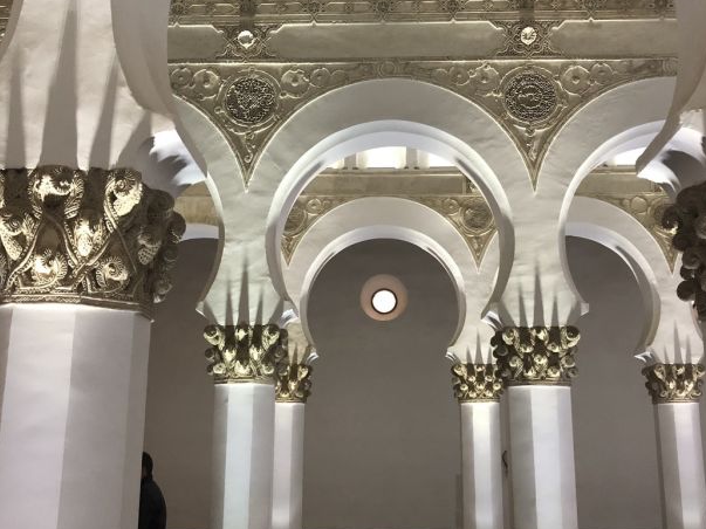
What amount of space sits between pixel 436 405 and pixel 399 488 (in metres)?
1.39

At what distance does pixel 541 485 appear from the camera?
213 inches

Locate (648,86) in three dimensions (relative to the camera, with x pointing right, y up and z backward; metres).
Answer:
(2.22, 1.34, -5.84)

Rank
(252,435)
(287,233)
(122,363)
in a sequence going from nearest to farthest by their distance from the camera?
(122,363)
(252,435)
(287,233)

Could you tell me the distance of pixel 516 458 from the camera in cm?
555

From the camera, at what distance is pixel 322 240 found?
849 cm

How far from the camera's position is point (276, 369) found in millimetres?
5868

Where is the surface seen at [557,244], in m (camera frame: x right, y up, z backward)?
(1.49, 0.15, -5.62)

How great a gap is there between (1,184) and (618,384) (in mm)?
11098

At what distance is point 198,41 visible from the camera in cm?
613

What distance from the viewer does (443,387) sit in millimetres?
12158

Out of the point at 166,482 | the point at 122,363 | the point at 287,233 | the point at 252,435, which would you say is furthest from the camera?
the point at 166,482

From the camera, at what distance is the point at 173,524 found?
38.2ft

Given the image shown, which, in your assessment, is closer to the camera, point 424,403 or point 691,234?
point 691,234

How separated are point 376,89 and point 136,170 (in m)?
3.52

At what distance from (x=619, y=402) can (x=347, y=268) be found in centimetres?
480

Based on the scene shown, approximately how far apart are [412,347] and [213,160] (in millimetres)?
7082

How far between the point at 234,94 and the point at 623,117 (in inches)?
116

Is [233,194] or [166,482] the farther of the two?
[166,482]

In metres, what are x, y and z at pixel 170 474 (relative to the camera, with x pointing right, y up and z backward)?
(-2.78, -3.21, -11.86)

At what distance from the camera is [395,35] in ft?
19.8

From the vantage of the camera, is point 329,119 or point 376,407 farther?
point 376,407

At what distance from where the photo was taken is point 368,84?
5.95 meters
